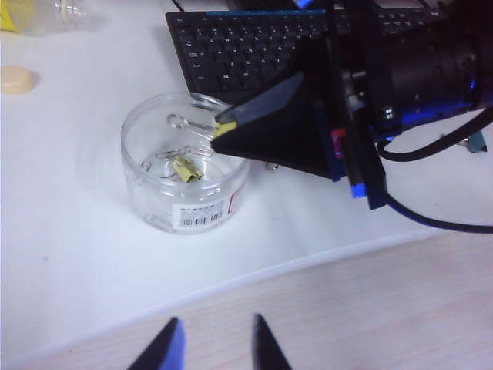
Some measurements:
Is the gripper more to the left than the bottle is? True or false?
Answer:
False.
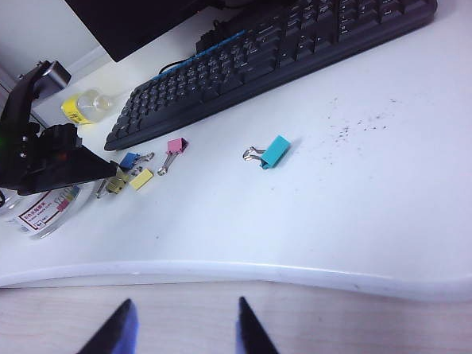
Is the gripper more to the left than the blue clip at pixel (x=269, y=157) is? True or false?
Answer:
True.
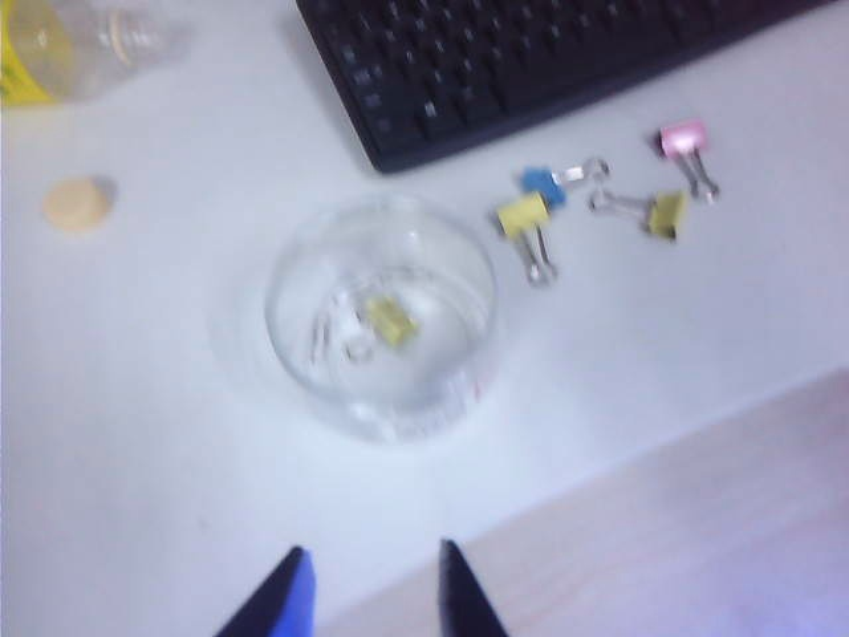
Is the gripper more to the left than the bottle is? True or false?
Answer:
False.
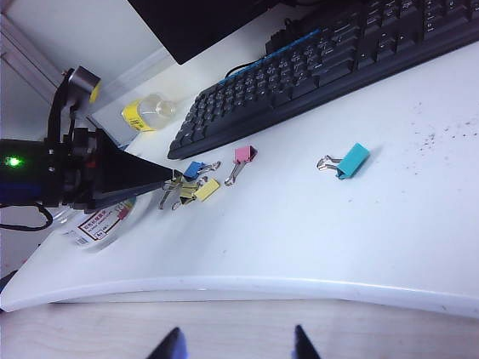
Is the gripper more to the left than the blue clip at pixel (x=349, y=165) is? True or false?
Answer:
True.
